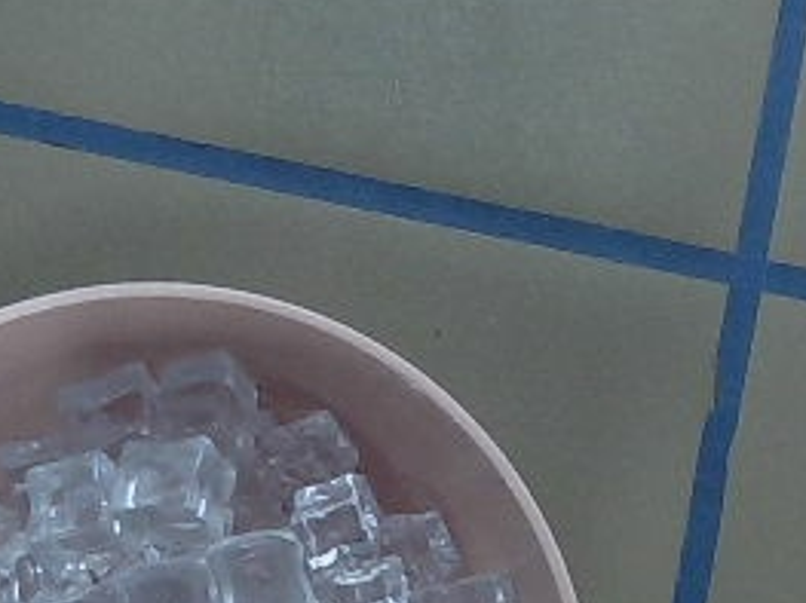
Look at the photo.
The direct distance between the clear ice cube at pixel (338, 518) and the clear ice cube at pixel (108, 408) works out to 0.066 metres.
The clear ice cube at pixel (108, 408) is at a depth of 0.366 metres.
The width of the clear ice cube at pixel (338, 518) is 0.021 metres.
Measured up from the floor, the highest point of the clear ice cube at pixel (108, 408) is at 0.057 metres.
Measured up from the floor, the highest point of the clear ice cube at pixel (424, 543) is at 0.051 metres.
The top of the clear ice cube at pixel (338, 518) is 0.056 metres above the floor.
